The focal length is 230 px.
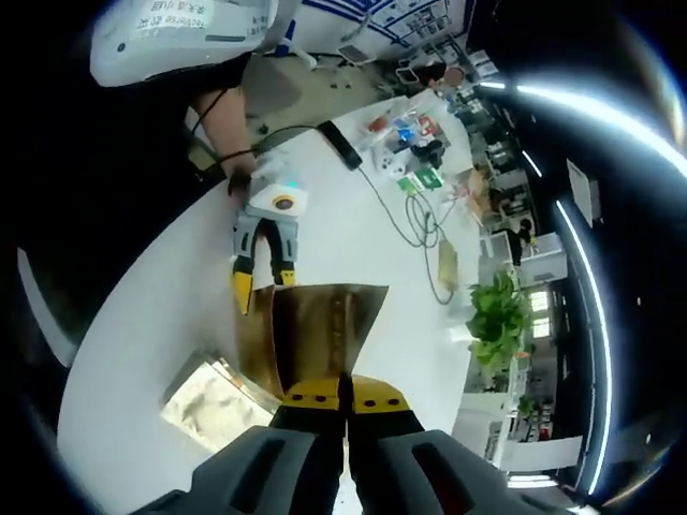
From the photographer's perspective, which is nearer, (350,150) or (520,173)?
(350,150)

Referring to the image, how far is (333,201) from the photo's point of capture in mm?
518

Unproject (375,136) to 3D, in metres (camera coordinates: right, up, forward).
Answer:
(0.063, 0.390, 0.613)

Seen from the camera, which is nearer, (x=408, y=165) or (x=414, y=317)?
(x=414, y=317)

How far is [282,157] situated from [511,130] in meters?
6.342

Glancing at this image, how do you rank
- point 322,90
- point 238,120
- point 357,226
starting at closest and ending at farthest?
point 238,120
point 357,226
point 322,90

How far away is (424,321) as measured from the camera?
2.324 feet

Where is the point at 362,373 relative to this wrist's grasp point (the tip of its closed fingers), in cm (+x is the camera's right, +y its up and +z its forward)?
(0.6, -19.1, 34.8)

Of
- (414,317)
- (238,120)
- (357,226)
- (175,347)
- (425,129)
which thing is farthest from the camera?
(425,129)

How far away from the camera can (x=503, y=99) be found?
3.451 m

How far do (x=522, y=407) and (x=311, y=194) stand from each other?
4069mm

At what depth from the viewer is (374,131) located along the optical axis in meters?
0.668

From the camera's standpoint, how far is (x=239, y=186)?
30.2 centimetres

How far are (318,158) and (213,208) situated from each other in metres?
0.298

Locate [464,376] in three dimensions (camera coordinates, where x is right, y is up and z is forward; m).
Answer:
(0.523, -0.530, 0.905)

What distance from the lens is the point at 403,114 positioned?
0.628m

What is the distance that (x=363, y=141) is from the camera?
2.120ft

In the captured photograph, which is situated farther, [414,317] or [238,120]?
[414,317]

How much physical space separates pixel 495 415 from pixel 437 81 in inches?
190.91

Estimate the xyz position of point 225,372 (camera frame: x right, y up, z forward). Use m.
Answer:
(-0.175, -0.147, 0.250)

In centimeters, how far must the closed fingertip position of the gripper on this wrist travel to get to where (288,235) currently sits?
22.4

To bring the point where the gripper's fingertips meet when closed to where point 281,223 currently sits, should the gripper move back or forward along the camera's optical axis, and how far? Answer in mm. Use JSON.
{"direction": "forward", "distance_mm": 169}

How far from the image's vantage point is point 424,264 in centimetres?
77.8

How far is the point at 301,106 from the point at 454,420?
8.274 feet

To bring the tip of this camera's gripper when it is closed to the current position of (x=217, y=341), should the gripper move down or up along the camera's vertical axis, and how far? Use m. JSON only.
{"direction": "down", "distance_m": 0.058}

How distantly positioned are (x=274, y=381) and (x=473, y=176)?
1512 mm

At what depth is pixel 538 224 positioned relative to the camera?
13.953ft
